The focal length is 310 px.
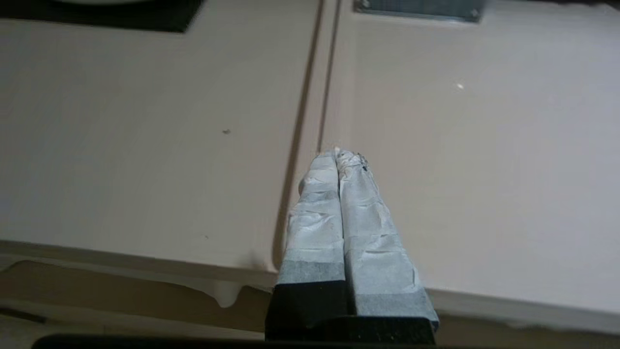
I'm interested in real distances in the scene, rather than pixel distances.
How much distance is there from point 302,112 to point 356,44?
0.423 ft

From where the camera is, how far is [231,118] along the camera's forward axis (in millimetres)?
283

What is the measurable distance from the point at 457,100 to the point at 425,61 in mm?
65

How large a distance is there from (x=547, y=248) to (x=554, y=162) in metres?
0.09

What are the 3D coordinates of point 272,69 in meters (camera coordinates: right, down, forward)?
(-0.042, -0.112, 0.325)

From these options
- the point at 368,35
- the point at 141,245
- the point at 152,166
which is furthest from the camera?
the point at 368,35

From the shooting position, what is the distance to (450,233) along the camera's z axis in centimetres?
22.6

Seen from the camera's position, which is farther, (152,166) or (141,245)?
(152,166)

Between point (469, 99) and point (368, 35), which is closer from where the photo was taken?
point (469, 99)

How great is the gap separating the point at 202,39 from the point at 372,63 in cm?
19.3

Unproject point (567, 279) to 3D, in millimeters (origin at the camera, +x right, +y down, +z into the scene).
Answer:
(172, 70, 207)

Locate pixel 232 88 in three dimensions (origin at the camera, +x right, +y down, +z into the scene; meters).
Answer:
(-0.079, -0.086, 0.306)

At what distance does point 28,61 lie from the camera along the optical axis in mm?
317

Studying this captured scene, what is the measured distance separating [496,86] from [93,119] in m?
0.39

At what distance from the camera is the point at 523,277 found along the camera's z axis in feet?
0.68

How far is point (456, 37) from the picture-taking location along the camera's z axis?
1.214 feet

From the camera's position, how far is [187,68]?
0.32 meters

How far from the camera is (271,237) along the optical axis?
0.22 meters

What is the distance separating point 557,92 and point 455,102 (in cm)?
11.3

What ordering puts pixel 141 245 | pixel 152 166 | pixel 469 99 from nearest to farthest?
pixel 141 245 < pixel 152 166 < pixel 469 99

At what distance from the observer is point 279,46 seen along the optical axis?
34.6cm

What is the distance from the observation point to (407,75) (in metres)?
0.33

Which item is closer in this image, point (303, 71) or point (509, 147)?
point (509, 147)
